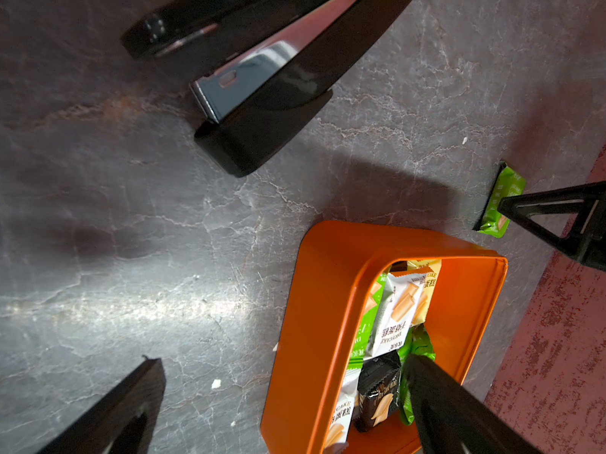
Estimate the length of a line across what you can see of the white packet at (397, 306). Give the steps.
Real span ≈ 7.0 cm
Endpoints: (382, 354), (409, 272)
Span in pixels = √((409 − 382)² + (354 − 272)²) = 86 px
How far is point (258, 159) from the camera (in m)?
0.114
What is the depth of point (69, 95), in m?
0.098
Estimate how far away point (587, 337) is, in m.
0.492
